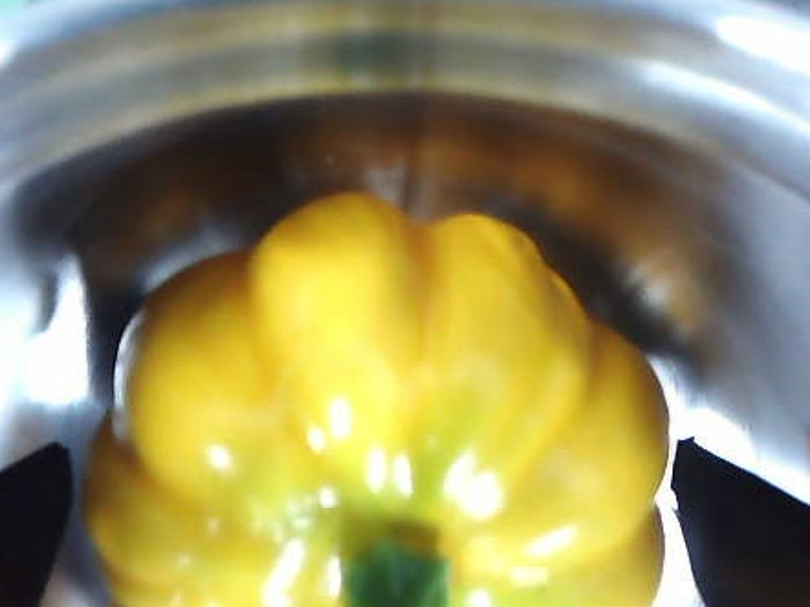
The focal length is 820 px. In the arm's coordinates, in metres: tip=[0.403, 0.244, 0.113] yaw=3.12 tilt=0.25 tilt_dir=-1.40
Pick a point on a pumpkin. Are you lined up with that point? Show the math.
Pumpkin: at (382, 541)
Spot straight below the gripper: (376, 469)
Error right in the image ≈ 0.002 m
Error up in the image ≈ 0.001 m
Image right, in the arm's axes = (cos(yaw), sin(yaw)) = (cos(3.12), sin(3.12)) = (-1.000, 0.022)
Image up, in the arm's axes = (-sin(yaw), cos(yaw)) = (-0.022, -1.000)
Move = error right * image right + error up * image up = 0.002 * (-1.000, 0.022) + 0.001 * (-0.022, -1.000) = (-0.002, -0.001) m
Target = tip + move = (0.403, 0.244) + (-0.002, -0.001) = (0.401, 0.243) m
Length of the move = sqrt((-0.002)^2 + (-0.001)^2) = 0.002 m
Lined up (within 0.02 m)? 0.002 < 0.02, so yes
